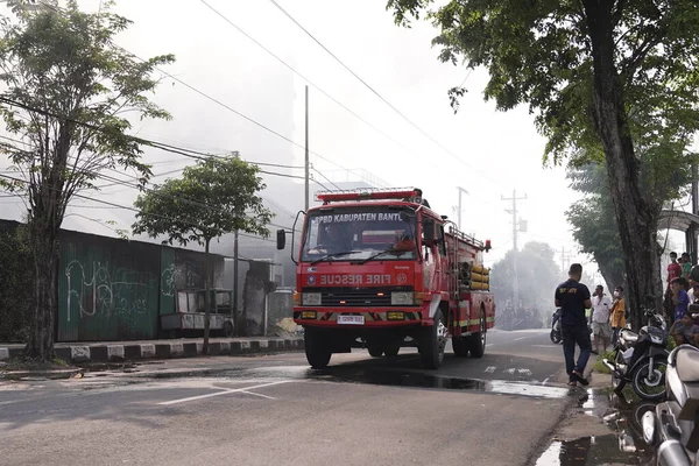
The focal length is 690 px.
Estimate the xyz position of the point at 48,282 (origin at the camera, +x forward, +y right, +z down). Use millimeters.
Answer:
(14711, -6414, 1054)

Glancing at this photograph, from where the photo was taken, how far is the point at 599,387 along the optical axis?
1034 centimetres

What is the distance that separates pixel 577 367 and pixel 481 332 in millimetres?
6375

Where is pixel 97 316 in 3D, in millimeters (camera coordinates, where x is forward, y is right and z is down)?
(20984, -7662, 2531)

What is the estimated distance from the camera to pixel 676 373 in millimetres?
3811

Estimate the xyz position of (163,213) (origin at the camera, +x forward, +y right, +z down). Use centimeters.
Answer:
(2098, -565, -58)

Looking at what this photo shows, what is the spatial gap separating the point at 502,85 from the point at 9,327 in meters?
13.7

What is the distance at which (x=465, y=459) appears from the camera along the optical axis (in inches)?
210

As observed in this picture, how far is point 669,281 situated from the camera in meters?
14.6

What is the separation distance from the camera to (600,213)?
3997cm

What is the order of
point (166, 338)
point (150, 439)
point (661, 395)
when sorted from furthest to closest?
point (166, 338) > point (661, 395) > point (150, 439)

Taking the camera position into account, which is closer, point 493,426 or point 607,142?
point 493,426

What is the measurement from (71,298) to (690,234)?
18.3 m

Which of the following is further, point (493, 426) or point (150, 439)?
point (493, 426)

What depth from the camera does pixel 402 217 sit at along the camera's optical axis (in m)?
11.7

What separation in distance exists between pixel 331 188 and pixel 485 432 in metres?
72.6

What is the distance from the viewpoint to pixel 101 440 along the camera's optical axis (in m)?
5.35

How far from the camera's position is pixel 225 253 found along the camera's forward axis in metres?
58.1

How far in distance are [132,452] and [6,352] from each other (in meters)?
11.7

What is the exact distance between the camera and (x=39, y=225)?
48.2ft

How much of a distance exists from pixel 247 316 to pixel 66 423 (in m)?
24.8

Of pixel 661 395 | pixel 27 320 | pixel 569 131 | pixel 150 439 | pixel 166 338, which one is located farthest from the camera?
pixel 166 338

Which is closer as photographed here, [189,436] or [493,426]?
[189,436]
